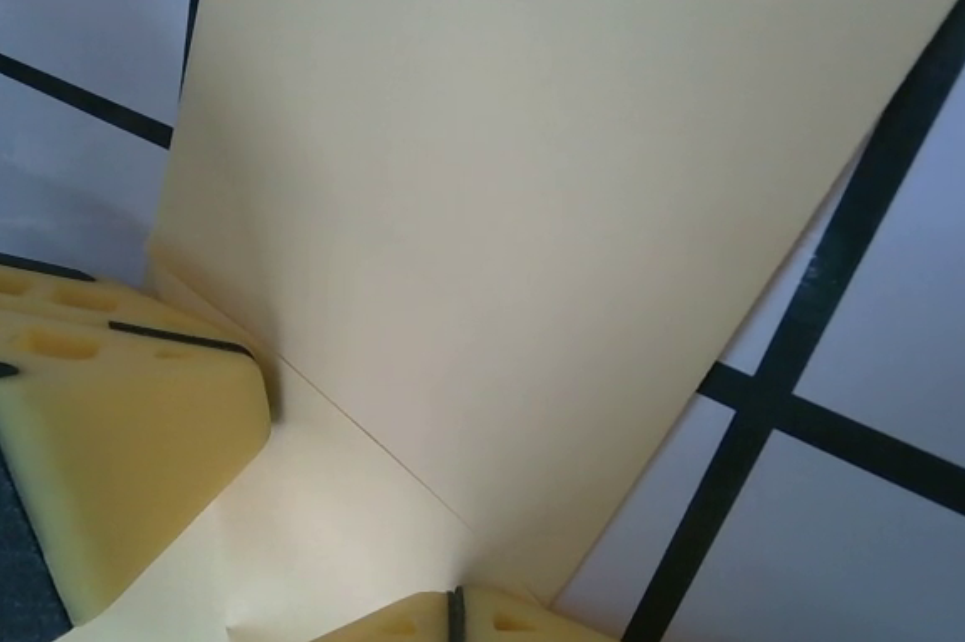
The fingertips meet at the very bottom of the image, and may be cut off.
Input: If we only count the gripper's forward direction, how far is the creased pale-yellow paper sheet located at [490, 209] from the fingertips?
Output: 0.6in
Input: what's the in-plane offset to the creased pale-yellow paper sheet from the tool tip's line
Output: 0.1in to the right, 2.2in up
